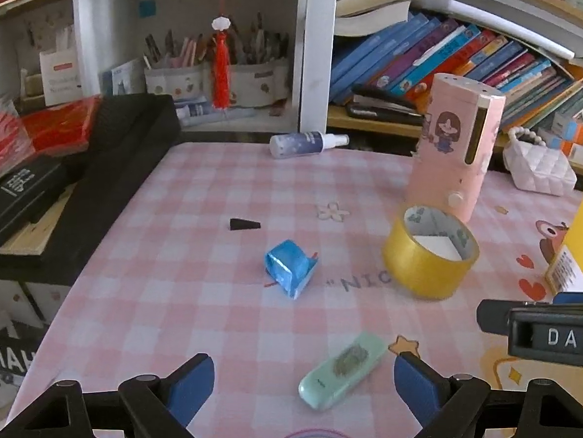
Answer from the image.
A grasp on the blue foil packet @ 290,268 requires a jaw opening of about 0.044 m.
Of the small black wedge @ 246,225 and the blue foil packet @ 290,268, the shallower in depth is the blue foil packet.
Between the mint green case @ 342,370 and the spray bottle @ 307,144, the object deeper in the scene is the spray bottle.
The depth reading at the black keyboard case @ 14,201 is 0.307 m.
